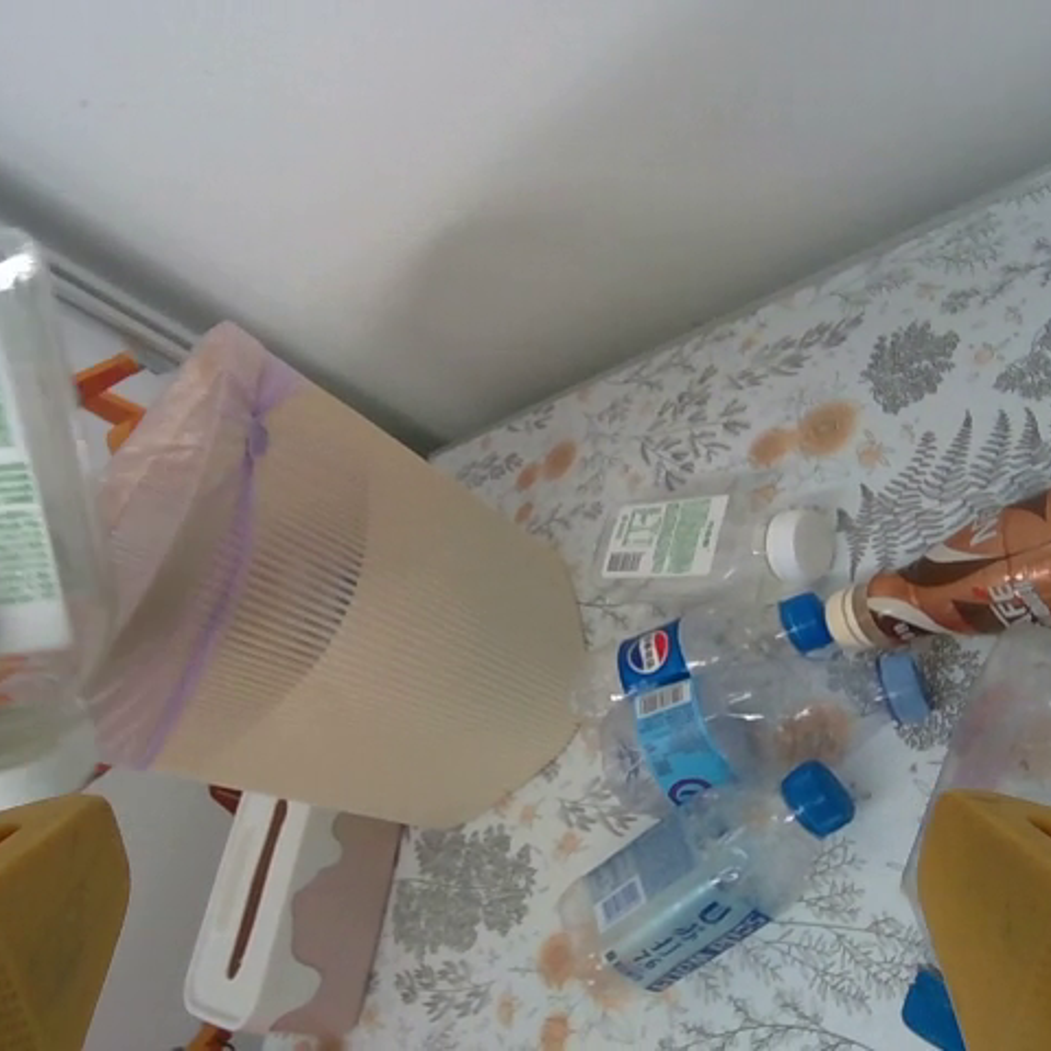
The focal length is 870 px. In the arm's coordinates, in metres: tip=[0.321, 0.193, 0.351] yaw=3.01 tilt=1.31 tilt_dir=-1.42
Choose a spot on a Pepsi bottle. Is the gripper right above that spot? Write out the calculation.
Pepsi bottle: pixel (732, 690)
Where the gripper would land: right of the image
Offset right in the image ≈ -0.145 m
Offset up in the image ≈ 0.197 m
Image right, in the arm's axes = (cos(yaw), sin(yaw)) = (cos(3.01), sin(3.01)) = (-0.991, 0.131)
Image up, in the arm's axes = (-sin(yaw), cos(yaw)) = (-0.131, -0.991)
Move = offset right × image right + offset up × image up = -0.145 × (-0.991, 0.131) + 0.197 × (-0.131, -0.991) = (0.118, -0.214) m
New position = tip + move = (0.321, 0.193) + (0.118, -0.214) = (0.439, -0.021) m
Length of the move = √(0.118² + (-0.214)²) = 0.244 m
Lined up (within 0.02 m)? 0.244 ≥ 0.02, so no
